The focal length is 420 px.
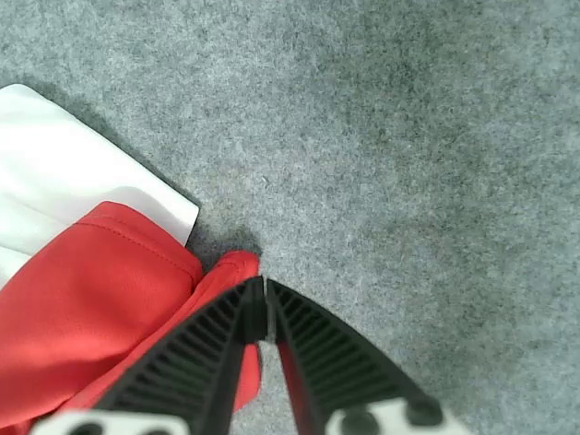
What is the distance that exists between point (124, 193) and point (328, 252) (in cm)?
11.5

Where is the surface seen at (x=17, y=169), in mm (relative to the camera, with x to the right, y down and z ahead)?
(-128, -23, 196)

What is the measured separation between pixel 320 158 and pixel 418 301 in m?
0.101

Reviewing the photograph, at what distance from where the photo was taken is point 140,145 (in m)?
0.224

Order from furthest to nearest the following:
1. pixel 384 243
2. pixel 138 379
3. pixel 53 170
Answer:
pixel 384 243, pixel 53 170, pixel 138 379

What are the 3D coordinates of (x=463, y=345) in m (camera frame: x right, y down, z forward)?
(0.103, 0.076, 0.248)

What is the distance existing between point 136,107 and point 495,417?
11.02 inches

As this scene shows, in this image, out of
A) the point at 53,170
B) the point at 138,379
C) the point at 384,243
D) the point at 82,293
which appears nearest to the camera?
the point at 138,379

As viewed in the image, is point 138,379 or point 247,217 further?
point 247,217

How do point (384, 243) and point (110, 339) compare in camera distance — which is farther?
point (384, 243)

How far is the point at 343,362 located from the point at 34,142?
187 mm

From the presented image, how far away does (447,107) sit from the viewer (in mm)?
218

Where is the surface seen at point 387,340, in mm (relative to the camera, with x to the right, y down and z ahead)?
(58, 73, 249)

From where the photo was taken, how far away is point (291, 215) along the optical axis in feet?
0.763

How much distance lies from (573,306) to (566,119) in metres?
0.107

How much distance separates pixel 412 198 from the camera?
0.752 ft

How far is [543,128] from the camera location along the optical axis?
0.219 metres

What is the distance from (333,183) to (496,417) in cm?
18.0

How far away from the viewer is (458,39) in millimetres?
210

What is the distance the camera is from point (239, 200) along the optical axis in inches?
9.10

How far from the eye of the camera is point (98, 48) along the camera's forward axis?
214 millimetres

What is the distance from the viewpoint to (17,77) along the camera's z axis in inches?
8.64

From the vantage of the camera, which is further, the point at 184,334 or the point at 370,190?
the point at 370,190
